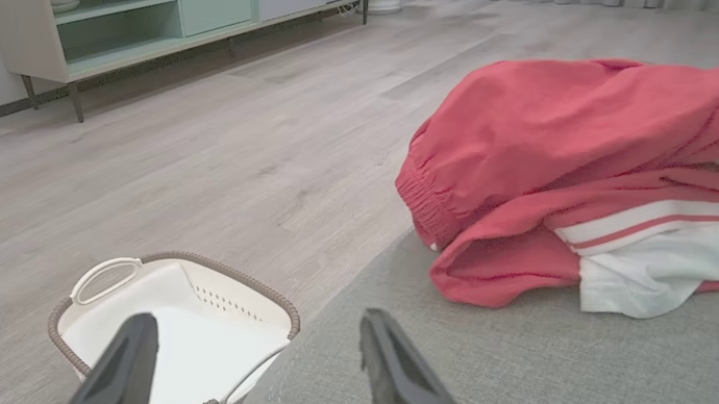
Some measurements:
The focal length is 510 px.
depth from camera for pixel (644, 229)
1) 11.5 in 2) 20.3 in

1) 11.5 in

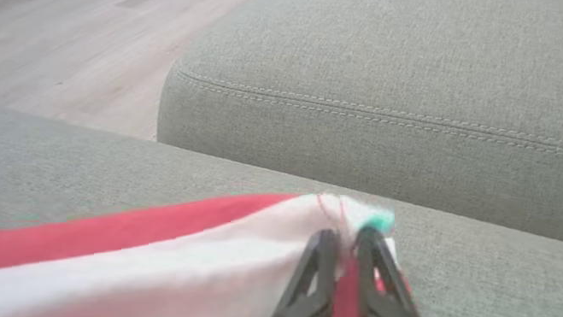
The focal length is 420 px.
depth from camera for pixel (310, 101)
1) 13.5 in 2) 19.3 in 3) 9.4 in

1) 13.5 in

